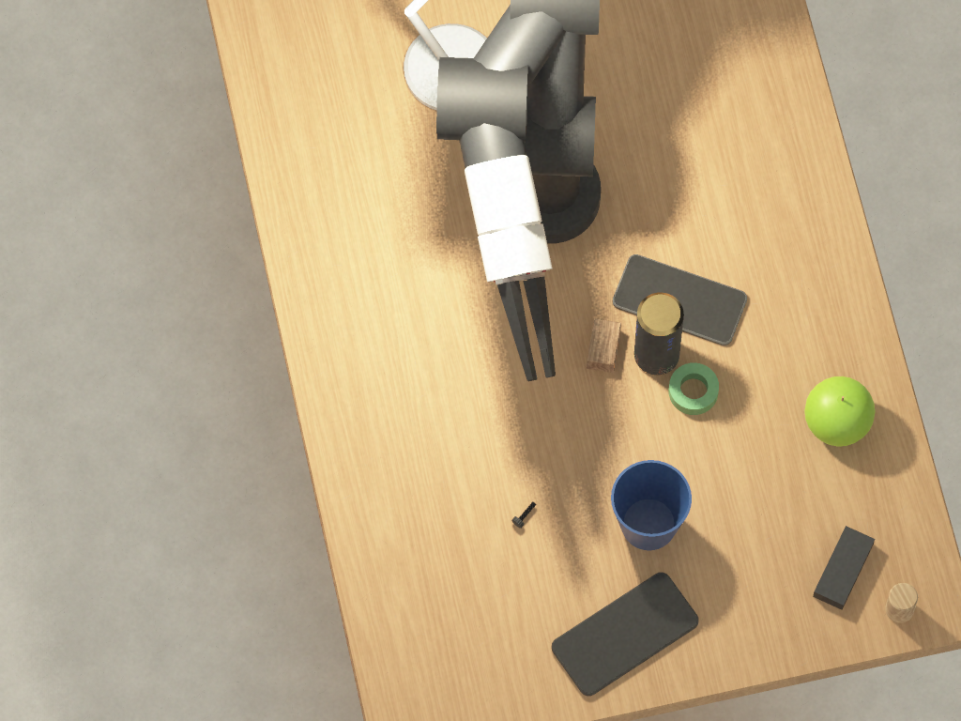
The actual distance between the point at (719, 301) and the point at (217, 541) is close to 1.16 m.
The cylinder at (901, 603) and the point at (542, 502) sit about 0.43 m from each other.
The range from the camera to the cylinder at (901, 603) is 4.47 m.
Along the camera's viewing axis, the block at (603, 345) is 4.61 m out.
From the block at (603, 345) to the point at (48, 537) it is 1.24 m.
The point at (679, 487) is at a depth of 4.50 m.
